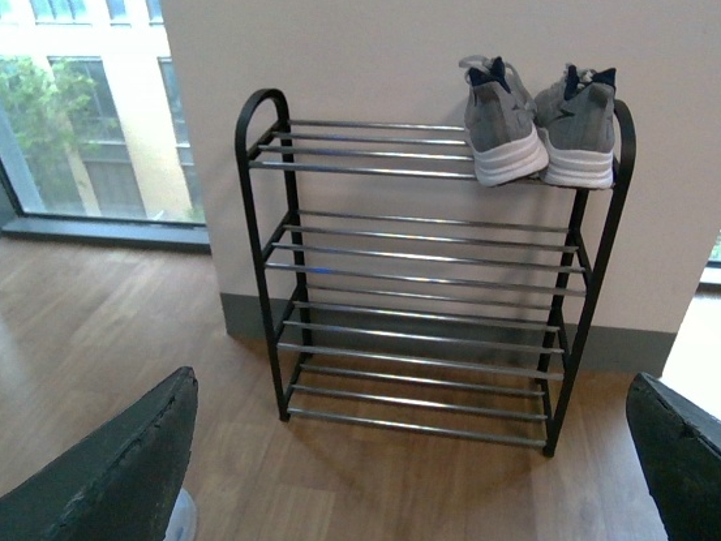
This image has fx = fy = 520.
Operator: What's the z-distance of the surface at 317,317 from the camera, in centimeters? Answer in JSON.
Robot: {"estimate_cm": 102.3}
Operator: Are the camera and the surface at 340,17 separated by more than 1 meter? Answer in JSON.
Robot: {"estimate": false}
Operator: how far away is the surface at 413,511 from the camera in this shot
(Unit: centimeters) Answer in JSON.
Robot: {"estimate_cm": 79.5}
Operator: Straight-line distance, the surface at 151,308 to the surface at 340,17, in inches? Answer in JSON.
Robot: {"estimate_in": 34.3}
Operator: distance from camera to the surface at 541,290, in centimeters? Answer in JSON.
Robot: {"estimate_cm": 87.8}
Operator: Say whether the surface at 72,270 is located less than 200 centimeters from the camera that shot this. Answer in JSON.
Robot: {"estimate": true}
